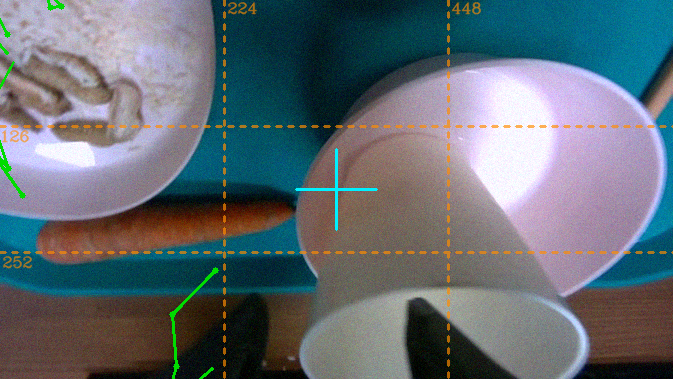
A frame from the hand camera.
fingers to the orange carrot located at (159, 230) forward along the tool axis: 68 mm
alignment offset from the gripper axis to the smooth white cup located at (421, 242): right by 22 mm, then up by 24 mm
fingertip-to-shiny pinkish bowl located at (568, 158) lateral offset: right by 91 mm
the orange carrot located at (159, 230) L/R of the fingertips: left
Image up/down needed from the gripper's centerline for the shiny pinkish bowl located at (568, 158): up
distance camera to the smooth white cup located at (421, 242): 84 mm
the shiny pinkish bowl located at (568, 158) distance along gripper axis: 54 mm
